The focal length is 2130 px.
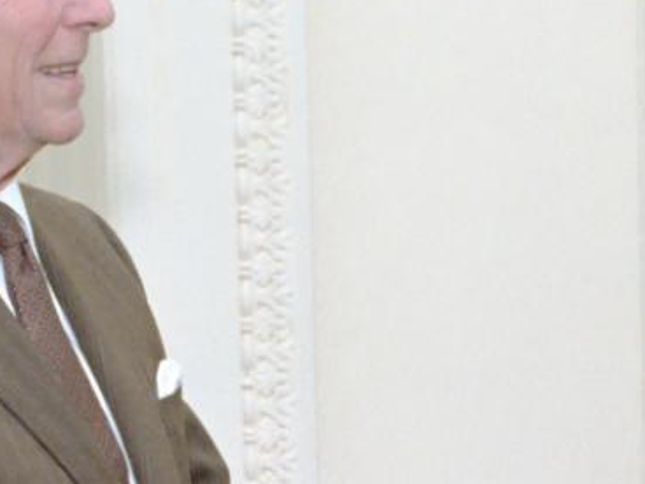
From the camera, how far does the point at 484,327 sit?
3.53 meters

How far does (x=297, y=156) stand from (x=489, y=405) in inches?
21.2

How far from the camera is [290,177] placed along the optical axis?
3.38 metres

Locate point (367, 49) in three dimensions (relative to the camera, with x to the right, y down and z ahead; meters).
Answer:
(0.07, -0.31, 3.48)

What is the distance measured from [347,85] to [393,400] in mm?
522

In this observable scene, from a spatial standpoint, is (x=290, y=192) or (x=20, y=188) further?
(x=290, y=192)

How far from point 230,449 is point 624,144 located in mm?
835

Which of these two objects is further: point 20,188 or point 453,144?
point 453,144

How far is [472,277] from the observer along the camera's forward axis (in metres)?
3.52

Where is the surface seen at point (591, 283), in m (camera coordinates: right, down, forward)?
(0.45, 0.07, 3.55)

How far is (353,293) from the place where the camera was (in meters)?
3.49

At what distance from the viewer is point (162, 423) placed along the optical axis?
223 cm

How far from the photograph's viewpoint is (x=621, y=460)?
3574mm

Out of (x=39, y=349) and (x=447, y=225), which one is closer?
(x=39, y=349)

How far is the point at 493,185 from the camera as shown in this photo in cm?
352

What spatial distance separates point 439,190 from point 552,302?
27cm

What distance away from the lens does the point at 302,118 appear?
11.1ft

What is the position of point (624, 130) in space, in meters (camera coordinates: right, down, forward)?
(0.51, -0.19, 3.55)

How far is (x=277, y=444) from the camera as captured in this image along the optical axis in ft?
11.1

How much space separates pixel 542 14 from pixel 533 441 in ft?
2.33

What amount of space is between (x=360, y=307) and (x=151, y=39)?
0.56 metres
